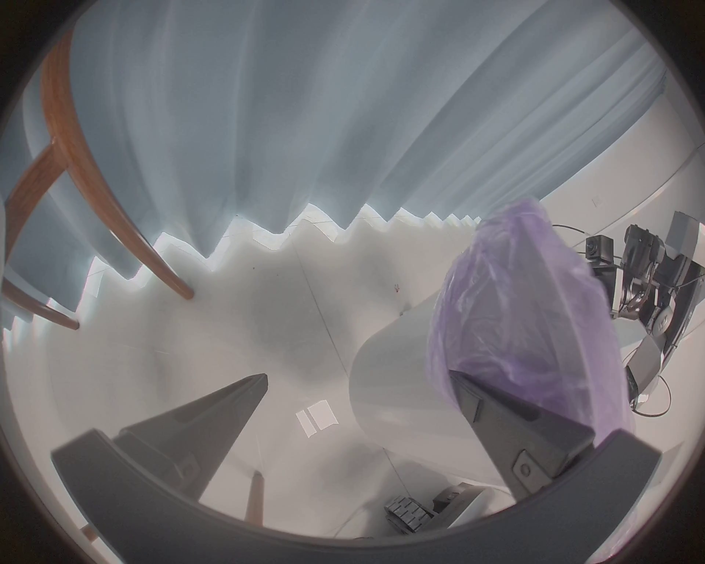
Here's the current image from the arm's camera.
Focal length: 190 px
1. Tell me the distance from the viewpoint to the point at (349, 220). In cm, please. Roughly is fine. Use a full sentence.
Measured from the camera, the point at (349, 220) is 57 centimeters away.
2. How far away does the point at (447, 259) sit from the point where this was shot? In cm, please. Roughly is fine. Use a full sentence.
The distance from the camera to the point at (447, 259) is 84 centimeters.
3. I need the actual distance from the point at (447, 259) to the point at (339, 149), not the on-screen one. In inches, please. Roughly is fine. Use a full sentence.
The distance from the point at (447, 259) to the point at (339, 149) is 27 inches.
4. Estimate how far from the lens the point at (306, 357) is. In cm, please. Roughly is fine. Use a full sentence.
The estimated depth of the point at (306, 357) from the camera is 43 centimeters.
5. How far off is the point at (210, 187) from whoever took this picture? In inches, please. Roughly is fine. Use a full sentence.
The distance from the camera to the point at (210, 187) is 12 inches.
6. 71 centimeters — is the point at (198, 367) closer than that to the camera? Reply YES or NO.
YES
